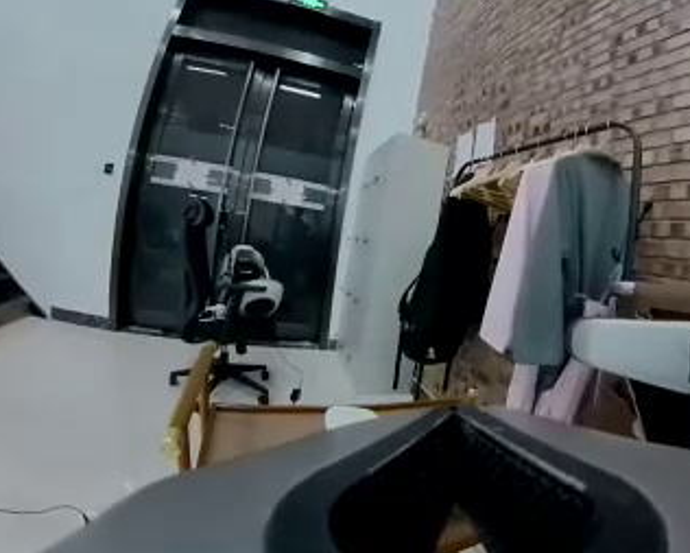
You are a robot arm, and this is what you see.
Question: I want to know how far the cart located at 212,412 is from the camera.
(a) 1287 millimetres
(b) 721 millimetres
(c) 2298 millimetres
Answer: (b) 721 millimetres

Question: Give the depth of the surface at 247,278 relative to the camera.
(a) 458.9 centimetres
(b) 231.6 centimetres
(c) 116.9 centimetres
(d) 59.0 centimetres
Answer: (b) 231.6 centimetres

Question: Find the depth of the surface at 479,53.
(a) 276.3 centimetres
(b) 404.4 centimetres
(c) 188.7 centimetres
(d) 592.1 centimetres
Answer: (c) 188.7 centimetres

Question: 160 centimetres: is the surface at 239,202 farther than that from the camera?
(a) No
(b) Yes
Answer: (b) Yes

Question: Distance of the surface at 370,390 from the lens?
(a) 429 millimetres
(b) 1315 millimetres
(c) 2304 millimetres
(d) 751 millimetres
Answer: (c) 2304 millimetres

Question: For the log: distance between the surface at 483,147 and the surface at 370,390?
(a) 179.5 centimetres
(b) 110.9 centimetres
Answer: (a) 179.5 centimetres

